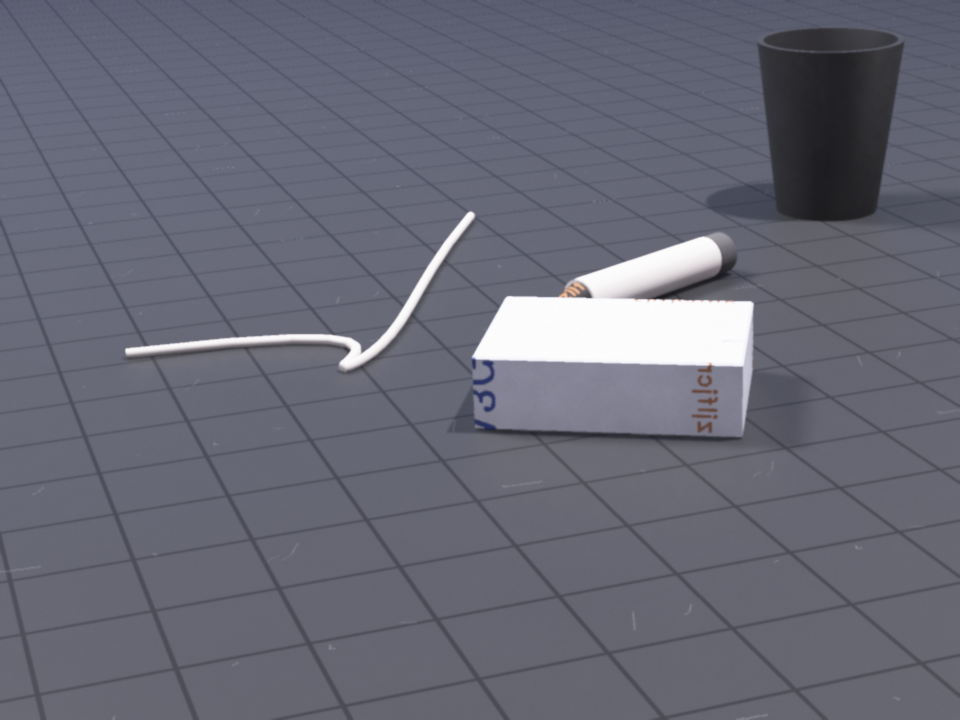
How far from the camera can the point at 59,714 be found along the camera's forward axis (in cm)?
50.1

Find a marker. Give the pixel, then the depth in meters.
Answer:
[658,271], 0.811 meters

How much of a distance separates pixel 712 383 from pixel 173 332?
0.836 ft

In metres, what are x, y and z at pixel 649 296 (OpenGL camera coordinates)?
(0.073, 0.027, -0.812)

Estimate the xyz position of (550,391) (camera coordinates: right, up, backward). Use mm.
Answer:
(25, -11, -672)

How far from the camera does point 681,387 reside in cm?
66.2

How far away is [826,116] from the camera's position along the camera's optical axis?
90.3 cm

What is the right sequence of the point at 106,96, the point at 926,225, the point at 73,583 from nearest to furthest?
the point at 73,583, the point at 926,225, the point at 106,96

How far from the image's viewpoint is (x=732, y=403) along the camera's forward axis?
2.169ft

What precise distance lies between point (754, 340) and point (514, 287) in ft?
0.416

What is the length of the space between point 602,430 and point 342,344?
145mm

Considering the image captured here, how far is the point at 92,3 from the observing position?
170.1 centimetres

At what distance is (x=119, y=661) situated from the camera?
0.527 meters

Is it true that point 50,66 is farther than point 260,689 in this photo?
Yes

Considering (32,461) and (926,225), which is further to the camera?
(926,225)

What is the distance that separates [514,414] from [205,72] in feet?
2.465

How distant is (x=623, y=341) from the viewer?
68.3cm

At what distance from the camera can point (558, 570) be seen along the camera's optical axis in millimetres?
571
